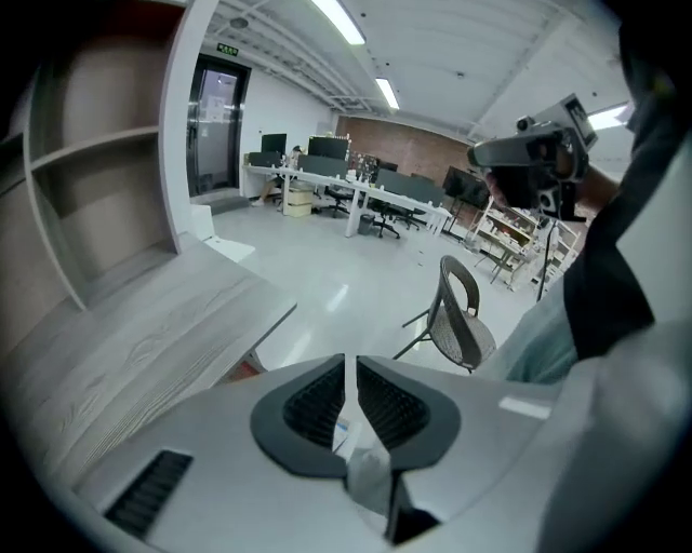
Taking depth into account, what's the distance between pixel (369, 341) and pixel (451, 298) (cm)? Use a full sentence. Pixel (369, 341) and pixel (451, 298) are 68.2 cm apart.
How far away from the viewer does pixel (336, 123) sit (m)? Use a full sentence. The range from the camera to pixel (336, 123) is 3.918 m.
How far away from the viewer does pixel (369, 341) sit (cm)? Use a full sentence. Pixel (369, 341) has a depth from the camera of 105.6 cm.
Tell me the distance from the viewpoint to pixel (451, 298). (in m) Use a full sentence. Measured from the camera, pixel (451, 298) is 0.533 m away.
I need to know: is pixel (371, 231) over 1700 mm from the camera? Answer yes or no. yes
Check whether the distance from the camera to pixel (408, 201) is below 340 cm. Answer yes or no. yes
